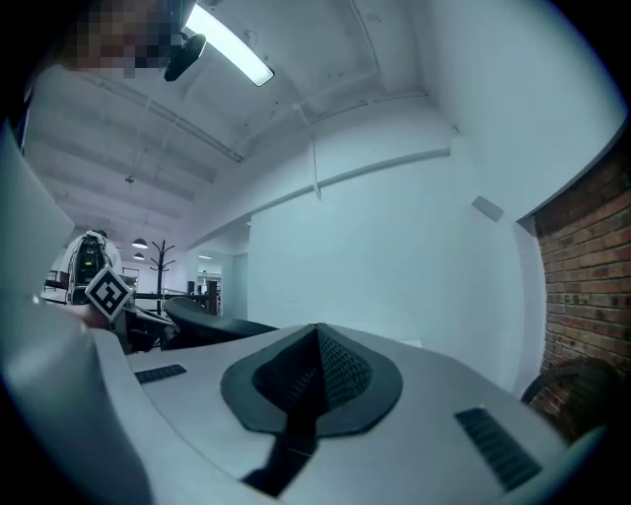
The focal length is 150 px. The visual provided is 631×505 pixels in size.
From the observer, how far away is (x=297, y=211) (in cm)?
152.0

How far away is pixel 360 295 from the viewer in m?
1.076

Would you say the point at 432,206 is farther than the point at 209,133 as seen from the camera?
No

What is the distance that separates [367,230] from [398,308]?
2.053ft

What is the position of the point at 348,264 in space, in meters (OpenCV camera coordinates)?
(0.244, 0.112, 1.163)

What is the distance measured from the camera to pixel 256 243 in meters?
1.745

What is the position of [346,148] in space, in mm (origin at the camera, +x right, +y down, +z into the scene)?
(290, -1031, 1318)

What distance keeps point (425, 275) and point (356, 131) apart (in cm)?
151.6

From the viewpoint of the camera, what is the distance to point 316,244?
1336 millimetres

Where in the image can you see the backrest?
(202,319)

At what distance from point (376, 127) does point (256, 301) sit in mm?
2258

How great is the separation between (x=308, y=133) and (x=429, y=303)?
2206mm

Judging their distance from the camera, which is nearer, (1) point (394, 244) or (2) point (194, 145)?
(1) point (394, 244)

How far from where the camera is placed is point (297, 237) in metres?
1.456

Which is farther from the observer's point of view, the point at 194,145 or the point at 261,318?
the point at 194,145

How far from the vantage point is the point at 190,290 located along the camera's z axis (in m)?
2.877

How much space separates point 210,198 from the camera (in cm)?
272.7

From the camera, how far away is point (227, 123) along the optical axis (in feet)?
5.484
